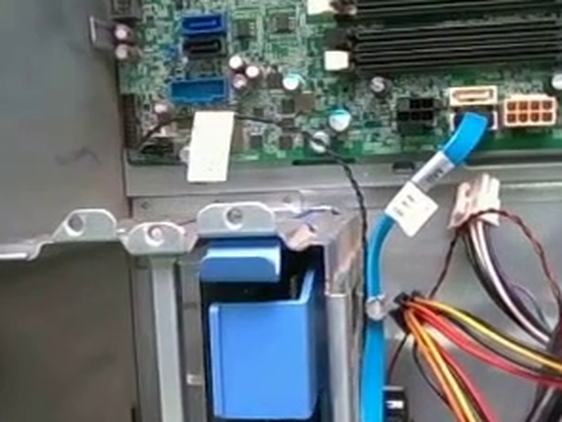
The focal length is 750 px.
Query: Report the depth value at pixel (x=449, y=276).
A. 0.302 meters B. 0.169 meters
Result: A. 0.302 meters
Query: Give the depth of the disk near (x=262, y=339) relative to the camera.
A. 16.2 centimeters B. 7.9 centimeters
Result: A. 16.2 centimeters
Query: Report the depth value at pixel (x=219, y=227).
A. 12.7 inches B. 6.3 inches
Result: B. 6.3 inches
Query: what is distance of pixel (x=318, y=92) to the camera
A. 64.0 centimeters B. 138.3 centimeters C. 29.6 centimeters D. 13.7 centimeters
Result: C. 29.6 centimeters
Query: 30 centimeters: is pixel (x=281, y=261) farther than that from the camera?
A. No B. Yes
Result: A. No
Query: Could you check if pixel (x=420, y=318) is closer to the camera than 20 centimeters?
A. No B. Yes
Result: A. No
